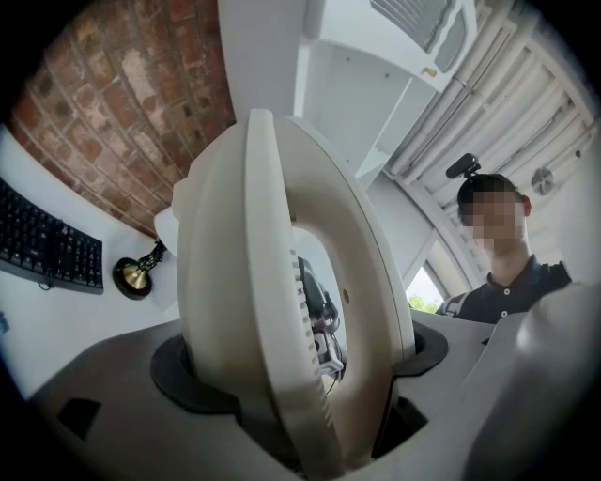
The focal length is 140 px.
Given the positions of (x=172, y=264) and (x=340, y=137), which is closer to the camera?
(x=172, y=264)

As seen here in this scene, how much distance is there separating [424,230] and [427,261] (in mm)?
436

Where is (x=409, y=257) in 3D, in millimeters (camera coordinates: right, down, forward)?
(998, 182, 1151)

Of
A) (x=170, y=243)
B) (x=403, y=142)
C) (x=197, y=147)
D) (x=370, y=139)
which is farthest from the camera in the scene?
(x=403, y=142)

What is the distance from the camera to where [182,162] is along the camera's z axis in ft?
1.049

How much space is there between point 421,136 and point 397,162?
1.008 feet

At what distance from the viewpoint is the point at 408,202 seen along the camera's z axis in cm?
133.2

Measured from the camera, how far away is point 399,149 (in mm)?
992

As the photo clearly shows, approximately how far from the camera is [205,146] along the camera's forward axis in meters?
0.335

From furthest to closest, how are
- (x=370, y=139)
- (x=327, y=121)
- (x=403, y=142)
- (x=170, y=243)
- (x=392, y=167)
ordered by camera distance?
(x=392, y=167), (x=403, y=142), (x=327, y=121), (x=370, y=139), (x=170, y=243)

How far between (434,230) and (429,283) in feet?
2.166

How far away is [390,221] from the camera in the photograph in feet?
4.088

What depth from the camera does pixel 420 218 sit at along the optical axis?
1.284 metres

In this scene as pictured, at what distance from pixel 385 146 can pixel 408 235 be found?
0.987m

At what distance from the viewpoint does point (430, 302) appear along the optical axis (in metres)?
1.326

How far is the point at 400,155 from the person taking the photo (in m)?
0.989

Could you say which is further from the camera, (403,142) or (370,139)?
(403,142)

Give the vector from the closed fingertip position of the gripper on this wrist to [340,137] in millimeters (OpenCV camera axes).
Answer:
(127, -422, 339)

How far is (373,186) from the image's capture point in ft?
4.439

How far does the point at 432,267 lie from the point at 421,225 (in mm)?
574

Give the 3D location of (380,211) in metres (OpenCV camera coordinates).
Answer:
(0.745, -0.257, 1.264)

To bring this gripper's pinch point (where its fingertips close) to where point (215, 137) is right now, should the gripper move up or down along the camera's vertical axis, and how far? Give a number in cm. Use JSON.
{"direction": "up", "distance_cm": 35.8}

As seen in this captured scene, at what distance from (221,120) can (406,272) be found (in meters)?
1.550

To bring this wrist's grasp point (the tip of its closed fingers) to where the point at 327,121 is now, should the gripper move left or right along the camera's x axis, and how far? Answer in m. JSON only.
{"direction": "right", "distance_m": 0.080}

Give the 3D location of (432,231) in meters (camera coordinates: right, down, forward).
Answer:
(1.407, -0.076, 1.242)

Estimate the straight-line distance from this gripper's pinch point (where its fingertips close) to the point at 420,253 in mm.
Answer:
1558

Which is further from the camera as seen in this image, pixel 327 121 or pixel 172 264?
pixel 327 121
